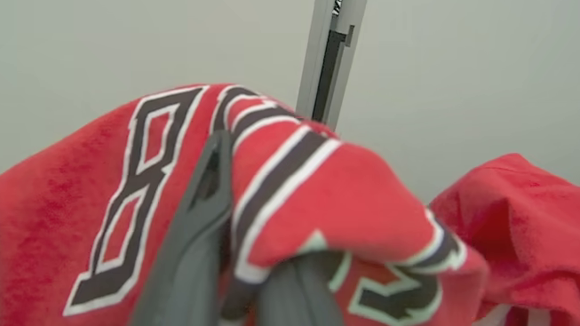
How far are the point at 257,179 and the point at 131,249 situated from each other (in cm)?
5.0

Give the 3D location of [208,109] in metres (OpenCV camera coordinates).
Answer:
(-0.021, -0.014, 0.111)

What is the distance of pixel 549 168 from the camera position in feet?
2.843

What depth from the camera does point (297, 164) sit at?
0.077 m

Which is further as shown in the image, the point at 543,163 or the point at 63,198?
the point at 543,163

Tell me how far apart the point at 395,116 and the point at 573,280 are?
559mm

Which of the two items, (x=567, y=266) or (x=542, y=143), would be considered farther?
(x=542, y=143)

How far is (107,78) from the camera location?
0.640m

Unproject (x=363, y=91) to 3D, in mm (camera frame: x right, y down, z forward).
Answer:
(120, -120, 730)

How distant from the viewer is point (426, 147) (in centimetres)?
80.3

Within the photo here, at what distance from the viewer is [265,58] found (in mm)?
673

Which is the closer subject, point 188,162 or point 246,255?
point 246,255

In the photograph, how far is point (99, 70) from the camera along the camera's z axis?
24.90 inches

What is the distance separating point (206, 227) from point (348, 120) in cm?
69.7

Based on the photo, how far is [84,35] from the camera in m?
0.603

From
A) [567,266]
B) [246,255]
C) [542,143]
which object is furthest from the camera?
[542,143]

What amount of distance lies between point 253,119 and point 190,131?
2.6cm

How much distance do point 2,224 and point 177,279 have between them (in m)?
0.091

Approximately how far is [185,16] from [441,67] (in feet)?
1.382

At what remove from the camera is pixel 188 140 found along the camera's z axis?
0.111m

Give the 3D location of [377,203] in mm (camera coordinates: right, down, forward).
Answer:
(15, 7, 78)

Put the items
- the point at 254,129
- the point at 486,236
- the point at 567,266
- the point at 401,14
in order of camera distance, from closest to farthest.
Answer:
the point at 254,129 → the point at 567,266 → the point at 486,236 → the point at 401,14

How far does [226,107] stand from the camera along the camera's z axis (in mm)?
107
